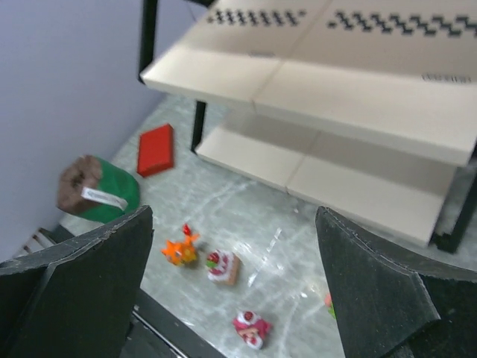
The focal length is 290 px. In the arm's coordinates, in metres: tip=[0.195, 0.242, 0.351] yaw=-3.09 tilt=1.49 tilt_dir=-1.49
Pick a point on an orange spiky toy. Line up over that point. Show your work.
Orange spiky toy: pixel (179, 253)
Going straight down, the gripper lands at: (324, 322)
Gap right in the image ≈ -0.213 m
Gap up in the image ≈ 0.106 m
Image right, in the arm's axes = (cos(yaw), sin(yaw)) = (cos(-3.09), sin(-3.09)) = (-0.999, -0.052)
Image up, in the arm's axes = (-sin(yaw), cos(yaw)) = (0.052, -0.999)
Move = gap right × image right + gap up × image up = -0.213 × (-0.999, -0.052) + 0.106 × (0.052, -0.999) = (0.218, -0.095) m
New position = tip + move = (0.195, 0.242) + (0.218, -0.095) = (0.413, 0.147) m
Length of the move = √(0.218² + (-0.095)²) = 0.238 m
Lined up before the move (within 0.02 m)? 0.238 ≥ 0.02, so no
